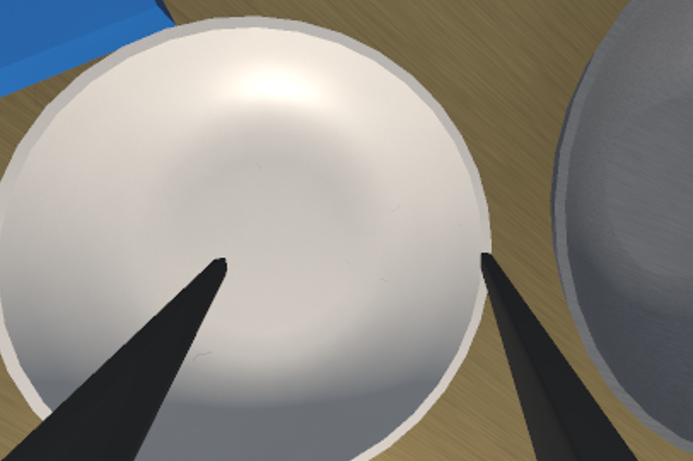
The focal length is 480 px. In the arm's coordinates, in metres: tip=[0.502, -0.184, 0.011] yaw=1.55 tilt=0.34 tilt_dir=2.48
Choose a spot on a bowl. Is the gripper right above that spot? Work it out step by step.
Bowl: pixel (296, 222)
Where the gripper would land: (338, 233)
Gap right in the picture ≈ -0.013 m
Gap up in the picture ≈ 0.005 m
Picture right, in the arm's axes = (cos(yaw), sin(yaw)) = (cos(1.55), sin(1.55)) = (0.021, 1.000)
Picture up, in the arm's axes = (-sin(yaw), cos(yaw)) = (-1.000, 0.021)
Move = gap right * picture right + gap up * picture up = -0.013 * (0.021, 1.000) + 0.005 * (-1.000, 0.021) = (-0.005, -0.013) m
Target = tip + move = (0.502, -0.184) + (-0.005, -0.013) = (0.497, -0.197) m
Length of the move = sqrt((-0.005)^2 + (-0.013)^2) = 0.014 m
Lined up (within 0.02 m)? 0.014 < 0.02, so yes
